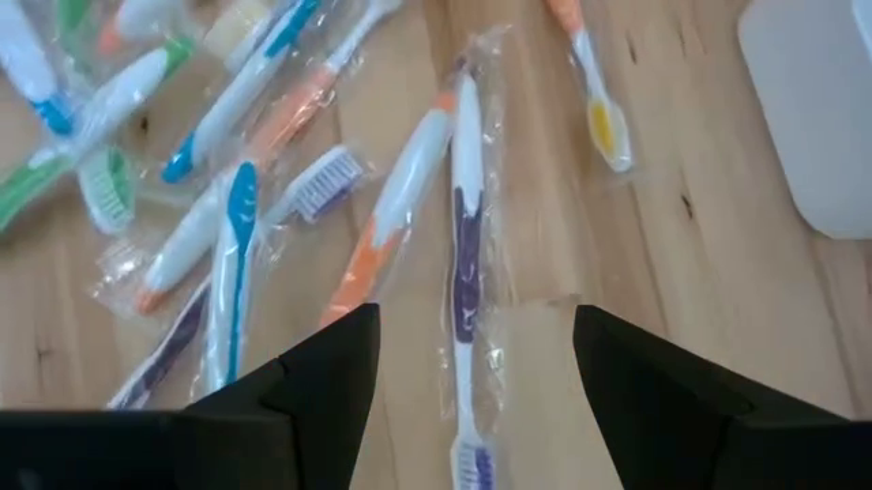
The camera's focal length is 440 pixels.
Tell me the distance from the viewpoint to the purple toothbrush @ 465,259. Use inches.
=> About 7.1 in.
